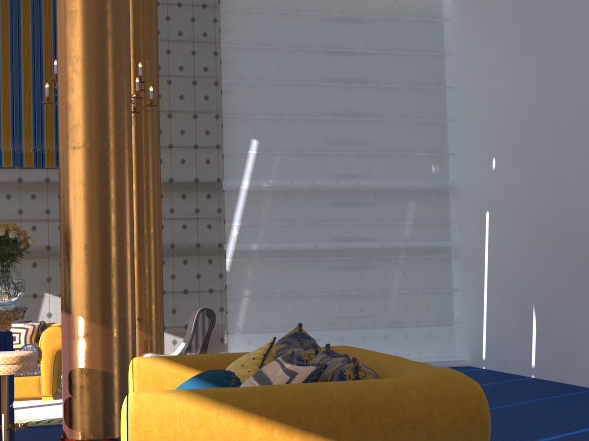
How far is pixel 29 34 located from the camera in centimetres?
1211

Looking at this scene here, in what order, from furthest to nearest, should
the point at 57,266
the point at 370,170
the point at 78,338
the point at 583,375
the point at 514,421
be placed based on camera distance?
the point at 370,170 > the point at 57,266 > the point at 583,375 > the point at 514,421 > the point at 78,338

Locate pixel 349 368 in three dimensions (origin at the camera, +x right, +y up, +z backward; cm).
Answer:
(17, -45, -267)

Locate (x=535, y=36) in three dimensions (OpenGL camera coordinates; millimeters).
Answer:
(2885, 2204, -10640)

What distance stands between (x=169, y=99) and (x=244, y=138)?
1172 mm

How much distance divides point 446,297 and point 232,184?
11.5ft

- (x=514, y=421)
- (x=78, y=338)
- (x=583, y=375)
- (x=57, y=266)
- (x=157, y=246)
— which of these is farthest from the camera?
(x=57, y=266)

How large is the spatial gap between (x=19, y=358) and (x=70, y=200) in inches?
47.0

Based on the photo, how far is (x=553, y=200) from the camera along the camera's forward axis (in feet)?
33.4

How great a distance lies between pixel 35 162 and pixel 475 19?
631 cm

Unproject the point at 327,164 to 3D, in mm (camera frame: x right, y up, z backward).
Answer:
(476, 794, -12763)

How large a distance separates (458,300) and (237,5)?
529 centimetres

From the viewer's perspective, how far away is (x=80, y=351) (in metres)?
5.93

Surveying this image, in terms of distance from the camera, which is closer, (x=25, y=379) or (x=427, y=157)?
(x=25, y=379)

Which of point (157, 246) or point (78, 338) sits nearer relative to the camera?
point (78, 338)

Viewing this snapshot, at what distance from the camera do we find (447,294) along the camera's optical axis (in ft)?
42.5

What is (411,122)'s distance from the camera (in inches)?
515

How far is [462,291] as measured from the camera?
12916 millimetres

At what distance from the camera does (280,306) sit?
12.4 meters

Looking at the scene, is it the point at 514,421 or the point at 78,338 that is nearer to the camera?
the point at 78,338

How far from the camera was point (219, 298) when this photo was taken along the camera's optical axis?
40.8 feet

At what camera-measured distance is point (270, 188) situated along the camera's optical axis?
12.6 meters

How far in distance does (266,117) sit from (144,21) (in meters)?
2.49
